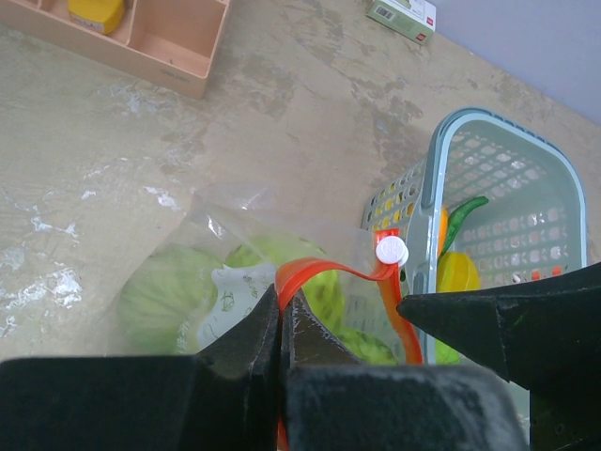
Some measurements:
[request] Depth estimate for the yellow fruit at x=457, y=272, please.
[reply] About 44.9 cm
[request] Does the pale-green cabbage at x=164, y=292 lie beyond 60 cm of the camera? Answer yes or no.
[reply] No
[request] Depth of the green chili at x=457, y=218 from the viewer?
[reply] About 46.7 cm
